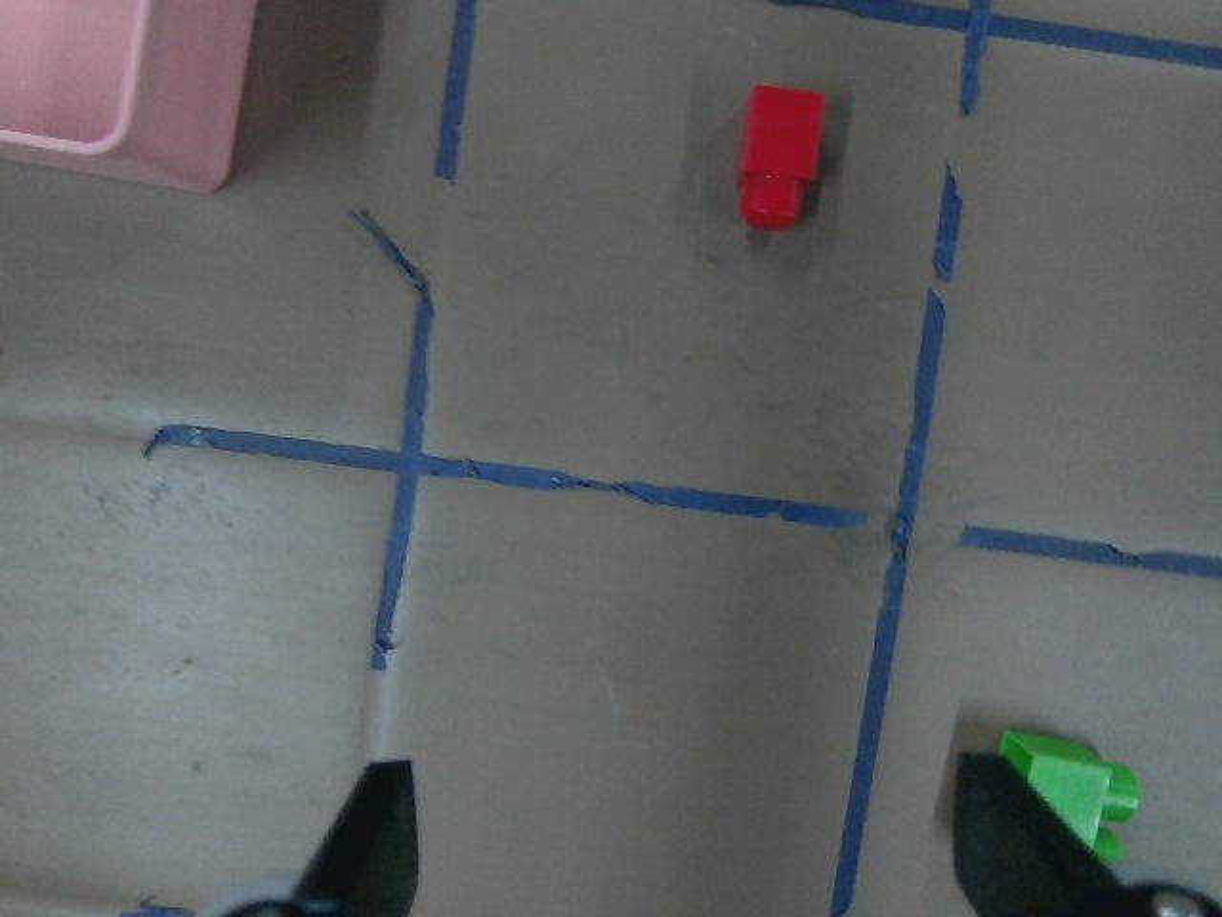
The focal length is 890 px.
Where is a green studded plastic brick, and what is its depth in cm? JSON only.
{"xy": [1089, 791], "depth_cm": 40.0}
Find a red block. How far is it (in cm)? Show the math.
Pixel: (778, 170)
Edges: (744, 154), (817, 163)
Apparent size = √((817 - 744)² + (163 - 154)²) = 74 px
True size ≈ 3.2 cm
Distance from the camera = focal length · true size / apparent size = 890 · 3.2 / 74 = 38.5 cm
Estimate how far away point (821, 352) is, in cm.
42.1
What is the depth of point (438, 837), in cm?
43.4
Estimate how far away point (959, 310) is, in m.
0.420
